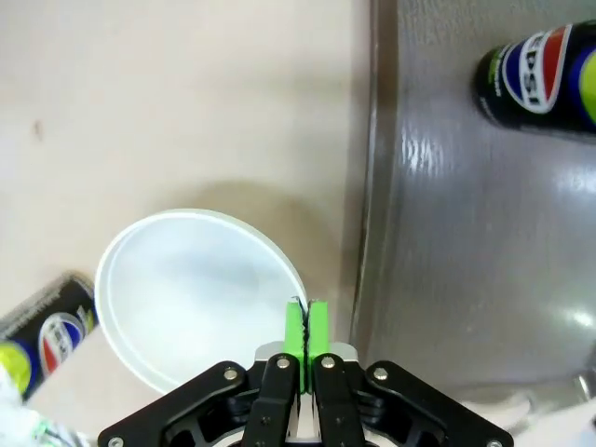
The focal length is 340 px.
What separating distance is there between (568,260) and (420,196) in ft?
0.440

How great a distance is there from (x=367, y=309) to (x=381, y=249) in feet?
0.141

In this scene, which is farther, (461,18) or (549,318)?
(549,318)

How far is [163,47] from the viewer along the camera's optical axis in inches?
6.74

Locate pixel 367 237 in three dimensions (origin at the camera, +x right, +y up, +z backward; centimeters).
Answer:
(4.0, -0.4, -19.7)

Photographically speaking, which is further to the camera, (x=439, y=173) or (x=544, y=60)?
(x=439, y=173)

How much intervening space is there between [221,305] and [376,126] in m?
0.132

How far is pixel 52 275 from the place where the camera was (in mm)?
231

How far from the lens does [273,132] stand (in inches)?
7.27

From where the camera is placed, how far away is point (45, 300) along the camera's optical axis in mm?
181

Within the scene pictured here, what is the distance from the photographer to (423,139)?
176 mm

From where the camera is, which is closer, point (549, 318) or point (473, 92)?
point (473, 92)

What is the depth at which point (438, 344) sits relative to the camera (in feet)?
0.722

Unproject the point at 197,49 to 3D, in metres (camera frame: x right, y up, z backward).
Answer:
(-0.059, 0.105, -0.171)

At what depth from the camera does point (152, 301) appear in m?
0.175

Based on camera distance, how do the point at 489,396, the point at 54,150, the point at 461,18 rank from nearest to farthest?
the point at 461,18, the point at 54,150, the point at 489,396

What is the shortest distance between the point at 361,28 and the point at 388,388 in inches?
6.86

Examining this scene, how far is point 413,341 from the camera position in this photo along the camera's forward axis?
0.723 ft

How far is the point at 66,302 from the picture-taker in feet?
0.633

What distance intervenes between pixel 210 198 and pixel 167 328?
0.082 meters

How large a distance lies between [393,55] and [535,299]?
0.195 meters

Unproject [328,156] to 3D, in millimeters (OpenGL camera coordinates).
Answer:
(17, 42, -187)

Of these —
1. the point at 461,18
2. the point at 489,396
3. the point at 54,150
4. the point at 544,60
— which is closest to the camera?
the point at 544,60
